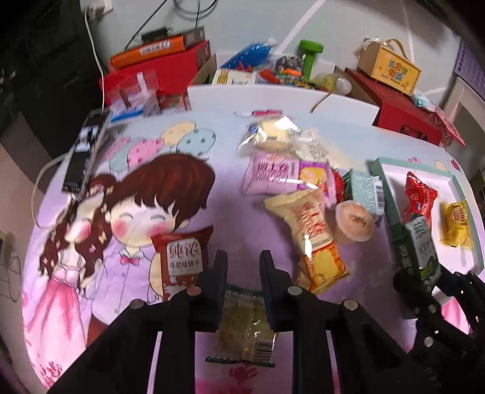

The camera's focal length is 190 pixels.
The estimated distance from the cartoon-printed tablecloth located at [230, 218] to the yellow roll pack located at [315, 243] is 94 millimeters.
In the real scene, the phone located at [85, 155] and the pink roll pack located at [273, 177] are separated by 304 millimeters, point to point.
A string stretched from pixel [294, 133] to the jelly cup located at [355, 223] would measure 126 millimeters.
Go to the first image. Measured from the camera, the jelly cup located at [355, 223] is 162 millimeters away.
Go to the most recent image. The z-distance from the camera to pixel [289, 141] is 210 millimeters.
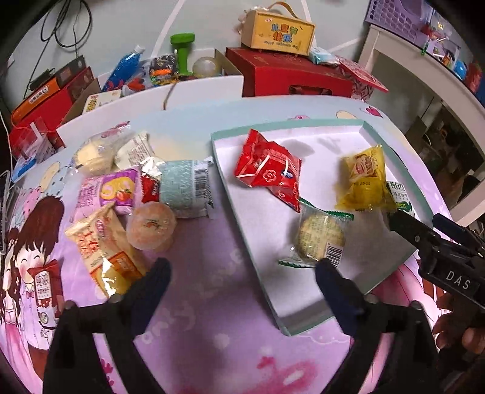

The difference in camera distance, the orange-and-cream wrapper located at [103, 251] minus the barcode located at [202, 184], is -60 millimeters.
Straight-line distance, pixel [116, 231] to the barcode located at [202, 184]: 96 millimeters.
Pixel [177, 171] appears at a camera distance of 186 millimeters.
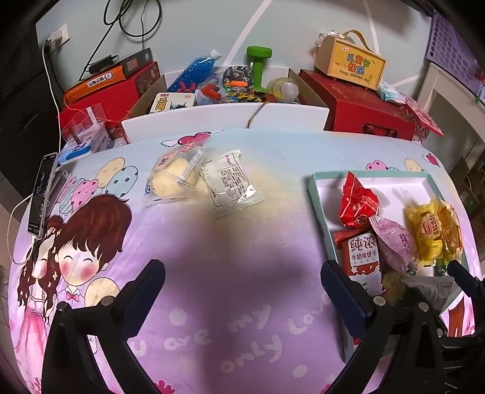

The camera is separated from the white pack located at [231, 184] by 218 millimeters.
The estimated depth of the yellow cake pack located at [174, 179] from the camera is 199 millimeters.
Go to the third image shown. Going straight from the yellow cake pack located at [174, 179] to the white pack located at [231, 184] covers 67 millimeters.
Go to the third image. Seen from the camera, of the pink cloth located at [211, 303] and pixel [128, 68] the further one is pixel [128, 68].
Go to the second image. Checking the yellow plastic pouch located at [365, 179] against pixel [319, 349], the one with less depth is pixel [319, 349].
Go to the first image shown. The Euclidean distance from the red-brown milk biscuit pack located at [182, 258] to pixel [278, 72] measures 546 millimeters.
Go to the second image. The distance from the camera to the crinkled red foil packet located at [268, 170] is 176 millimeters.
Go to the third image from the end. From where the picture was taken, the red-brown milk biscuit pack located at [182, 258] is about 156 millimeters away.
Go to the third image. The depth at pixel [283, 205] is 224 millimeters.
